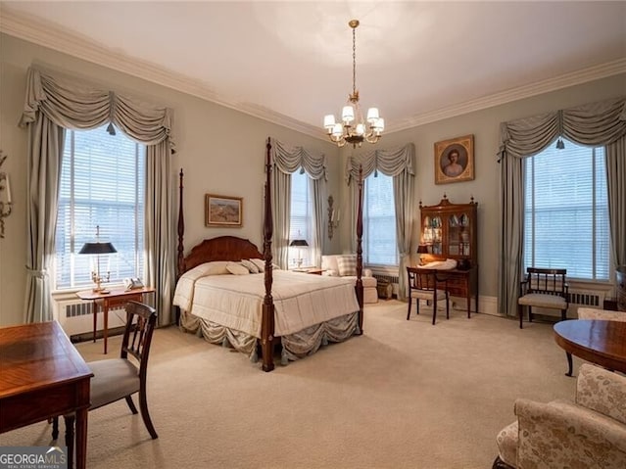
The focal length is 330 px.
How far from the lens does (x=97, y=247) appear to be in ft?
11.9

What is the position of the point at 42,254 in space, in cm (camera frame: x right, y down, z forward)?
(-295, 21, 356)

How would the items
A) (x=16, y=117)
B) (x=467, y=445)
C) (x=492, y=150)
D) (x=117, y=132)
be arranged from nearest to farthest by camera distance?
1. (x=467, y=445)
2. (x=16, y=117)
3. (x=117, y=132)
4. (x=492, y=150)

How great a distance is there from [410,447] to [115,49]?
5.07m

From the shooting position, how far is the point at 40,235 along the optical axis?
356 cm

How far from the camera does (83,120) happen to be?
3812mm

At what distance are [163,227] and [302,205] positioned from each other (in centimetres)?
292

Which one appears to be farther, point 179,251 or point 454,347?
point 179,251

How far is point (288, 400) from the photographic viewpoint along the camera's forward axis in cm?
263

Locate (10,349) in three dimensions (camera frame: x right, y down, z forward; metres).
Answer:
(-1.47, 0.56, 1.58)

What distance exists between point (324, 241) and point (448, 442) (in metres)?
5.21

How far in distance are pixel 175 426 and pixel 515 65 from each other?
18.0 feet

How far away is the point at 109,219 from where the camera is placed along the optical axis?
4246mm

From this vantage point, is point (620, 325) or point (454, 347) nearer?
point (620, 325)

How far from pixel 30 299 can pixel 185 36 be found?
3.34 m

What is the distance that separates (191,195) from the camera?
499 cm

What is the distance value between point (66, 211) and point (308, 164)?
4.10m

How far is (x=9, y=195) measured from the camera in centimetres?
342

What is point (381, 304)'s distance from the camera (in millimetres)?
6194

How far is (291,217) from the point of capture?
6.52 m

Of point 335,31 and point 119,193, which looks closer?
point 335,31

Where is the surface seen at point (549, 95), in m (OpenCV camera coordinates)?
(3.50, -2.06, 4.85)

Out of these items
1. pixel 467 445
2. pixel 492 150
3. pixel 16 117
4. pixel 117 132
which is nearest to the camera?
pixel 467 445
